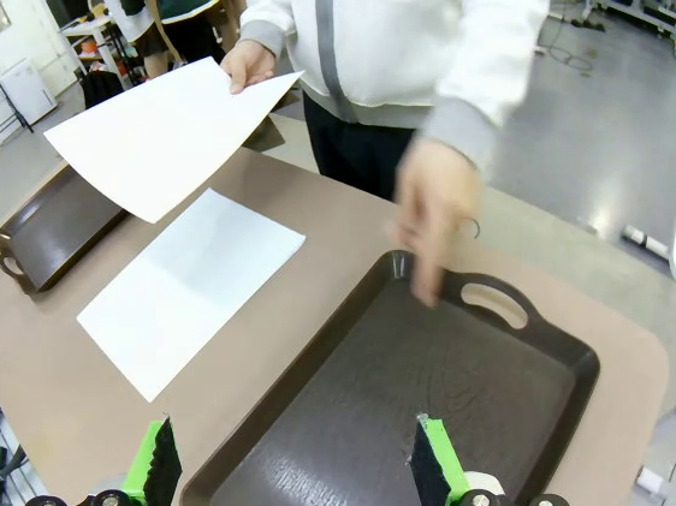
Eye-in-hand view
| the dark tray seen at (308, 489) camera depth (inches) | 15.7 |
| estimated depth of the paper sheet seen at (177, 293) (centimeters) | 58.2 |
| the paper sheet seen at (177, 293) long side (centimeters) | 29.4 |
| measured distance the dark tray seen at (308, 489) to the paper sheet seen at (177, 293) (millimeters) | 319 |
